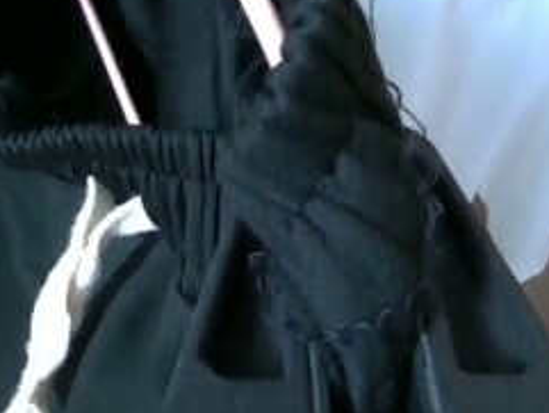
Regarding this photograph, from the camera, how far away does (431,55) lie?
2.129 ft

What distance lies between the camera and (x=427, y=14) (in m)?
0.637

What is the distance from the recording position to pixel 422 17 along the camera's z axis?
637mm

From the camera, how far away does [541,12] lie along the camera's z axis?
622mm

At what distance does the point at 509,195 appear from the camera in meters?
0.687

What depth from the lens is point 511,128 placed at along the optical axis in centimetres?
66.7

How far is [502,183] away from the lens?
0.686m

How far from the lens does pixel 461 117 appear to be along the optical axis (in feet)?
2.179
